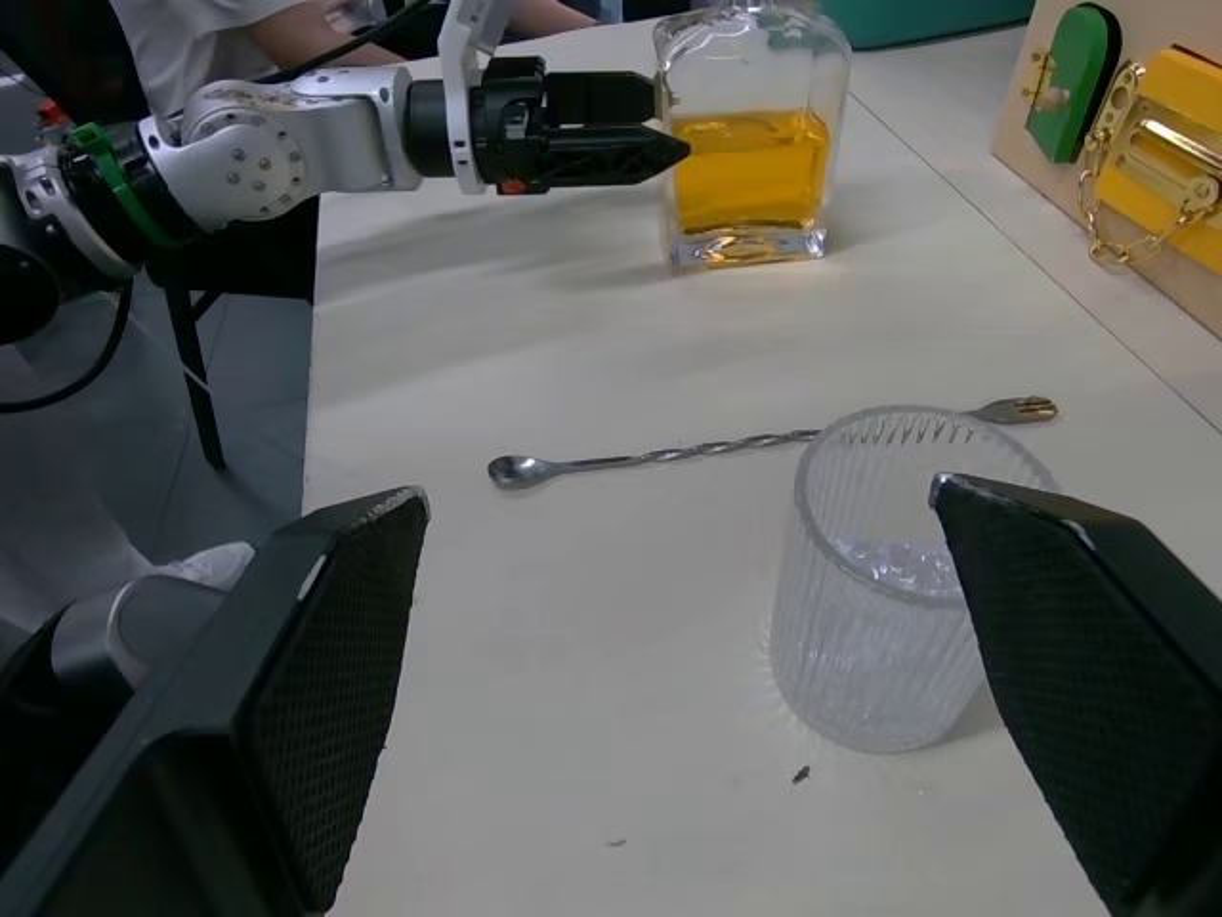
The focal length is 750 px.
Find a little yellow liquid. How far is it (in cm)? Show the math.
Location: (749, 182)
Opposite edges: (674, 190), (823, 184)
Apparent span = √((823 − 674)² + (190 − 184)²) = 149 px
Physical span ≈ 8.0 cm
Distance from the camera = focal length × physical span / apparent span = 750 × 8.0 / 149 = 40.3 cm
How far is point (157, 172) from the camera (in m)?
0.353
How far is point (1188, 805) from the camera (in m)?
0.060
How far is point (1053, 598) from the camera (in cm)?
7.7
